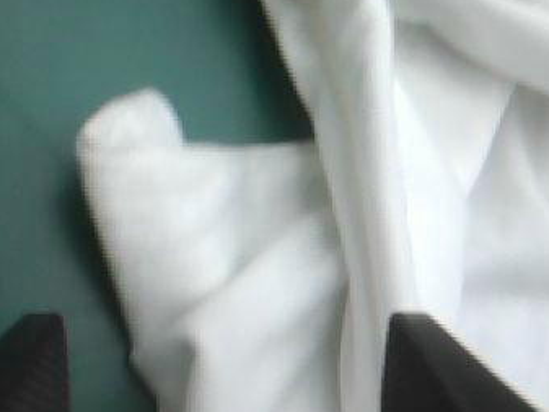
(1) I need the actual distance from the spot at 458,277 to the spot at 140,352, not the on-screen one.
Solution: 8.8 cm
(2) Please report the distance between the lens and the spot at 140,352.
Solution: 20.1 cm
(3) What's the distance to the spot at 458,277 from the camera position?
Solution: 22.4 cm
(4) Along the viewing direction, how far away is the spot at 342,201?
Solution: 21.2 cm
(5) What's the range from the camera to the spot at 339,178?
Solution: 21.4 cm
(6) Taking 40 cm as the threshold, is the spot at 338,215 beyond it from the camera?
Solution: no
